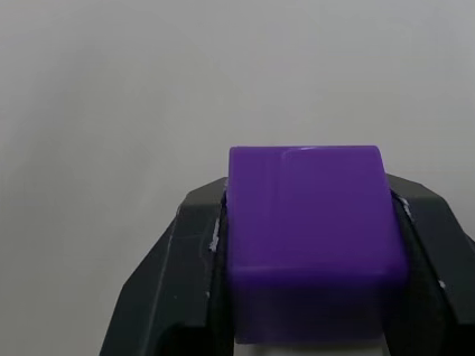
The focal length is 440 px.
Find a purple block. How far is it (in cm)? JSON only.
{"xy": [317, 268], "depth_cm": 6.7}
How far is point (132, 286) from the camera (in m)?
0.063
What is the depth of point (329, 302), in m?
0.071
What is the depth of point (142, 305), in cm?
6.0
